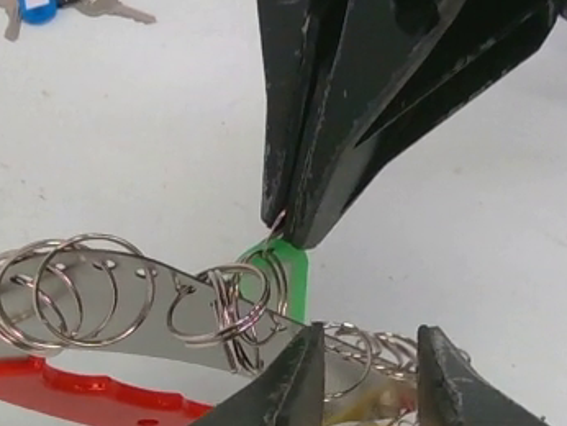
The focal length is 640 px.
(1) Quick check: how far is the spot at <482, 220> from the spot at <272, 189> in m? Roughly is fine.
Solution: 0.20
(2) How far apart are the spot at <513, 215> and the spot at <439, 351> in real space, point to point in m? Roughly is fine.
Solution: 0.23
(3) I need the actual distance from the spot at <192, 397> to the spot at <561, 333>, not the on-screen one. Answer in m. Roughly is fine.
Solution: 0.17
(4) Say the depth of the spot at <513, 215>. Answer in m. Roughly is fine.
Solution: 0.32
(5) Tell me the distance between the camera and the spot at <439, 351>. Answer in m. Roughly is fine.
Solution: 0.12
